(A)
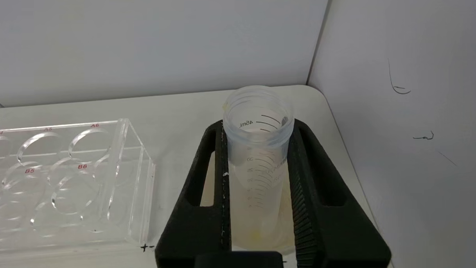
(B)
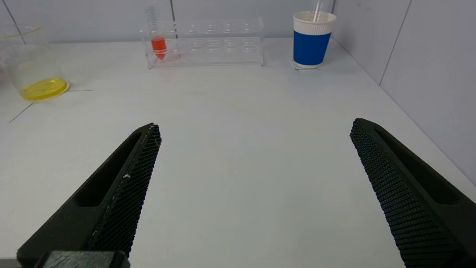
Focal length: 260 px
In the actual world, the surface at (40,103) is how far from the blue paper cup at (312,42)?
48.4 cm
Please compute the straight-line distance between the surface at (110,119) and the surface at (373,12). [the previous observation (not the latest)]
27.5 cm
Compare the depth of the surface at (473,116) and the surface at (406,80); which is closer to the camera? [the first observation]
the surface at (473,116)
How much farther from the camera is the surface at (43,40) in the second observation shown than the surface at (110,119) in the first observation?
11.8 cm
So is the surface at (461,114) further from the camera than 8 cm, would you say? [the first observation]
yes
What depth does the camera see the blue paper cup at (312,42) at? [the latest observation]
46.8 cm
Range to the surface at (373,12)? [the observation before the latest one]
19.2 cm
